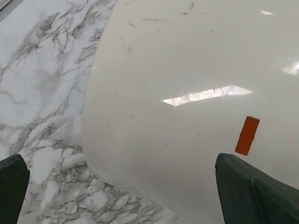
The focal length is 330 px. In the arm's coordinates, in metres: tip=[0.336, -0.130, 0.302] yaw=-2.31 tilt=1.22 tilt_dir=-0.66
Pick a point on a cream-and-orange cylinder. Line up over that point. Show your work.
Cream-and-orange cylinder: pixel (243, 57)
Going straight down, the gripper lands at: (154, 188)
Offset right in the image ≈ 0.063 m
Offset up in the image ≈ 0.063 m
Image right, in the arm's axes = (cos(yaw), sin(yaw)) = (cos(-2.31), sin(-2.31)) = (-0.674, -0.739)
Image up, in the arm's axes = (-sin(yaw), cos(yaw)) = (0.739, -0.674)
Move = offset right × image right + offset up × image up = 0.063 × (-0.674, -0.739) + 0.063 × (0.739, -0.674) = (0.004, -0.089) m
Goal = tip + move = (0.336, -0.130) + (0.004, -0.089) = (0.340, -0.219) m
Length of the move = √(0.004² + (-0.089)²) = 0.089 m
Already lined up (within 0.02 m)? 0.089 ≥ 0.02, so no
